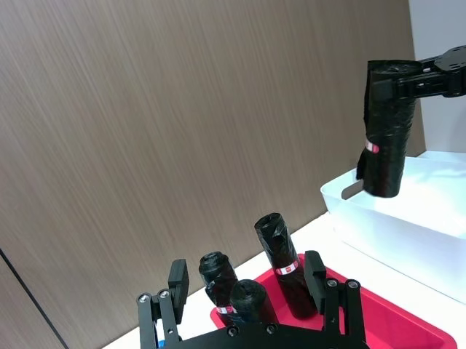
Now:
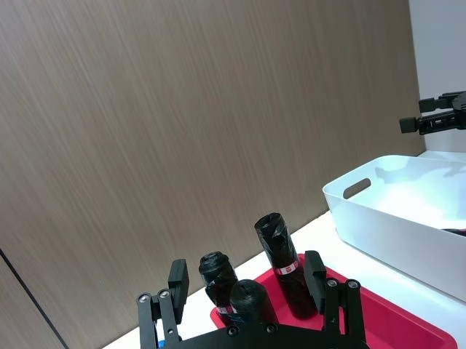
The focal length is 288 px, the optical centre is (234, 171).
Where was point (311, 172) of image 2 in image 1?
[311, 172]
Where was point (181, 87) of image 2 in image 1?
[181, 87]
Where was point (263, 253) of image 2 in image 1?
[263, 253]
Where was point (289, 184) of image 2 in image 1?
[289, 184]
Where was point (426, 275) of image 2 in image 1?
[425, 276]
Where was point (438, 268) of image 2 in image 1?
[438, 268]
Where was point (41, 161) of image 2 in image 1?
[41, 161]
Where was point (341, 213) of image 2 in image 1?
[339, 213]
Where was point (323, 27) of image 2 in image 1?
[323, 27]
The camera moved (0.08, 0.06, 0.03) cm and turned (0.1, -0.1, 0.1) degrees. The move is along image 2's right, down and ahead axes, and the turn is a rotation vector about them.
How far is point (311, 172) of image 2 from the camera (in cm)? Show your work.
In image 1: (311, 172)
Lens distortion: small
Without the rotation = (311, 172) rotated by (-0.1, 0.1, -0.1) degrees = (312, 172)
Parallax in x = 312 - 311 = 1 px, too small to triangulate
Depth by eye ~ 67.1 cm
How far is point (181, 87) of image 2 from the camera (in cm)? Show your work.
In image 1: (181, 87)
Lens distortion: small
Without the rotation = (181, 87) rotated by (-0.1, 0.1, -0.1) degrees = (181, 88)
Parallax in y = 88 - 87 = 1 px, too small to triangulate
Depth by eye ~ 51.6 cm
